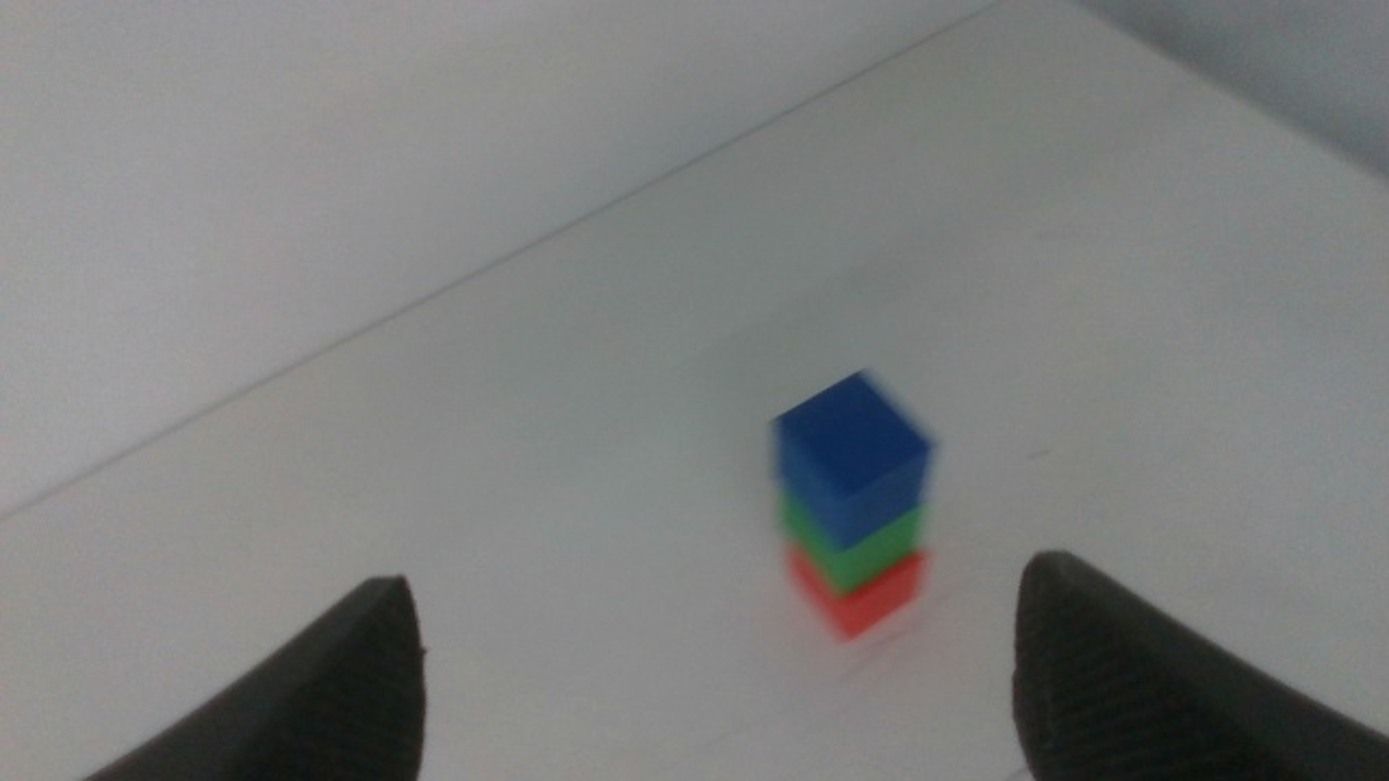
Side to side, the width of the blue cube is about 5.9 centimetres.
